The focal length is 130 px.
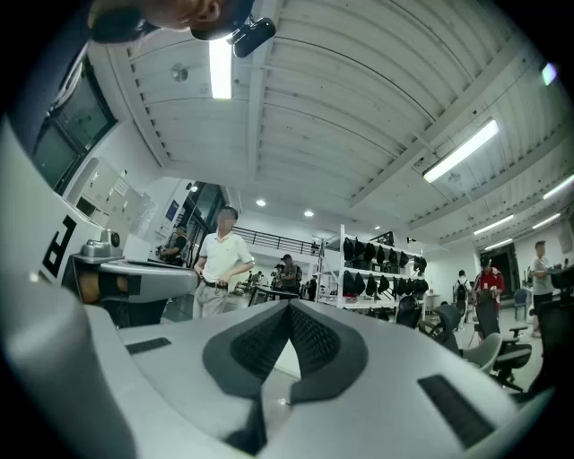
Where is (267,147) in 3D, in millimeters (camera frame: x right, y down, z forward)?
(-329, -1297, 1878)

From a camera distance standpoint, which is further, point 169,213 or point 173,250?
point 169,213

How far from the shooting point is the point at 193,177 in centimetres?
227.1

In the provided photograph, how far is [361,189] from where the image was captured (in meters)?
2.34

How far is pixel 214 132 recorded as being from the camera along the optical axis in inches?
65.10

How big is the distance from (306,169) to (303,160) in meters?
0.19

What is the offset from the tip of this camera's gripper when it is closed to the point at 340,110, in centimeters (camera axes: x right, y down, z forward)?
(60.7, -146.9, 110.9)

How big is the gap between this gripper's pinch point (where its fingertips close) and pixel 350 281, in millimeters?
1595

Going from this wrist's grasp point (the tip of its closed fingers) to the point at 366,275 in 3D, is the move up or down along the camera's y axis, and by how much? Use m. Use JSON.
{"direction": "down", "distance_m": 0.538}

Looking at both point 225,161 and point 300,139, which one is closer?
point 300,139

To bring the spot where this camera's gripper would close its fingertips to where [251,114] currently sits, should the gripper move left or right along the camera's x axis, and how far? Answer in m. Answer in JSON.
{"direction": "left", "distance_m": 0.423}

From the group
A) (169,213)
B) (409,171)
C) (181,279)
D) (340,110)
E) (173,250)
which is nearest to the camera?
(181,279)

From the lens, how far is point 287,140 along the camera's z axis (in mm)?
1726

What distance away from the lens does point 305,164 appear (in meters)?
2.09

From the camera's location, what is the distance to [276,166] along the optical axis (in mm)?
2214

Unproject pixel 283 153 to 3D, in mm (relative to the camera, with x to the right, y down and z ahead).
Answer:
(-82, -1222, 1952)

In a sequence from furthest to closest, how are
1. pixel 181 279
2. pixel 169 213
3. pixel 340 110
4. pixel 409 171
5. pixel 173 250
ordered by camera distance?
pixel 169 213 > pixel 173 250 > pixel 409 171 > pixel 340 110 > pixel 181 279

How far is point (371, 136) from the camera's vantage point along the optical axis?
140.1cm

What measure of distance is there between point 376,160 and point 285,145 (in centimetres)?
139.0

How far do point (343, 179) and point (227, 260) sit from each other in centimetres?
221.8

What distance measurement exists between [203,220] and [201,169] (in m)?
3.32

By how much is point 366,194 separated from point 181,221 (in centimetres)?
534.4

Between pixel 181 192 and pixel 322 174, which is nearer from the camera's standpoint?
pixel 322 174

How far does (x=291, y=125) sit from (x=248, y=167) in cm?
92.2

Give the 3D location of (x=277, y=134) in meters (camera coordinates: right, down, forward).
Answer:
(-0.160, -1.364, 1.650)

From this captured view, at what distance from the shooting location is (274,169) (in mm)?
2294

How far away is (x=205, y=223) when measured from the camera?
17.404 ft
